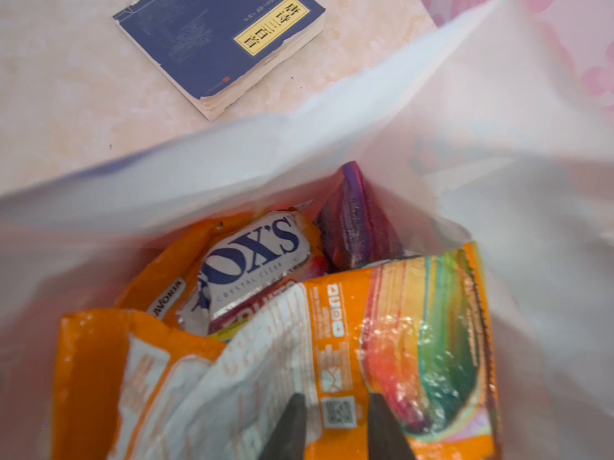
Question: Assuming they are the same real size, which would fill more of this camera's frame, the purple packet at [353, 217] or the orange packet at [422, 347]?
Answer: the orange packet

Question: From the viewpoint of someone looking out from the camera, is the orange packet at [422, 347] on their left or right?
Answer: right

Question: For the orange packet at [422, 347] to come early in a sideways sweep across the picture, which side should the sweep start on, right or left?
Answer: right

